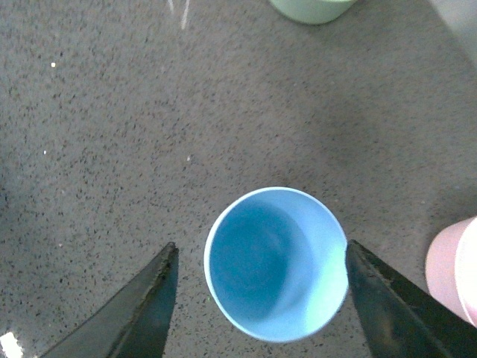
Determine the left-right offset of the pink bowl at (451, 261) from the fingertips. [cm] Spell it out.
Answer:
Right: sixteen centimetres
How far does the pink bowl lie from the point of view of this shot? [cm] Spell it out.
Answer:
Twenty-four centimetres
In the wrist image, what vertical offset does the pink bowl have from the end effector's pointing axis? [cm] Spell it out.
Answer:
Down: ten centimetres
